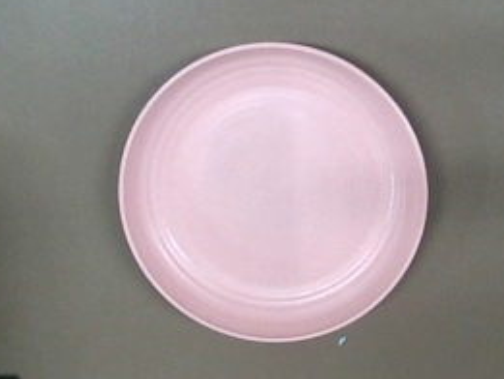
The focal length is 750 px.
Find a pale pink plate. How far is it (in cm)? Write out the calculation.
Position in the image: (273, 192)
Opposite edges: (118, 192), (429, 192)
Span in the image = 429 − 118 = 311 px
True span ≈ 20.3 cm
Depth = focal length × true span ÷ span in the image = 750 × 20.3 ÷ 311 = 49.0 cm
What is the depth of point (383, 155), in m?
0.491
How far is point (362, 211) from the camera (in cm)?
50.1
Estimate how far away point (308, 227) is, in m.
0.505
